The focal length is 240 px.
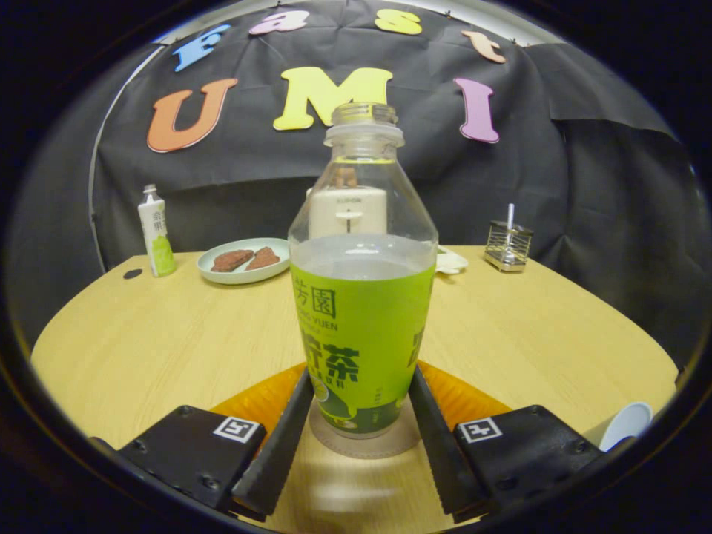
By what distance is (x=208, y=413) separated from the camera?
0.211 feet

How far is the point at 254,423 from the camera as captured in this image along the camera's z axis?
0.214 ft

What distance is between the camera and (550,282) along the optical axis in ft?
1.223

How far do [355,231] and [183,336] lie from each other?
0.273m

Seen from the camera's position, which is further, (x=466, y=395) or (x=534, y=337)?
(x=534, y=337)

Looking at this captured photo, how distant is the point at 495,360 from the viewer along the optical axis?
0.195m

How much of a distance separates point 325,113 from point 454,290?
558 mm

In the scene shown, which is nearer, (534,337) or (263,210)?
(534,337)

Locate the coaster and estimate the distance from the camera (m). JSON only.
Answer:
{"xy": [366, 441], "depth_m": 0.120}

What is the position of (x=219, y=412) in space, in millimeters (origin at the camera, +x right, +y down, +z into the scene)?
(-63, 74, 74)

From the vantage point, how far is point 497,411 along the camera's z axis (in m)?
0.071

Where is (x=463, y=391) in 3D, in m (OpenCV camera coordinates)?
(0.053, 0.071, 0.095)

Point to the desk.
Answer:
(143, 334)

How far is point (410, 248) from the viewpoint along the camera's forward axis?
8.1cm

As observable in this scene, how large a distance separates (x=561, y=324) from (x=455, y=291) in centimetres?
18.6

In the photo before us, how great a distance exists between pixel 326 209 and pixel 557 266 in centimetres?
105.7

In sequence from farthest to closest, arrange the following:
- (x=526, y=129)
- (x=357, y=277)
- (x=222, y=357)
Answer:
(x=526, y=129), (x=222, y=357), (x=357, y=277)

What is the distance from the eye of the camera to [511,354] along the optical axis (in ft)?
0.651

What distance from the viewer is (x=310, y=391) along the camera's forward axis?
0.115m
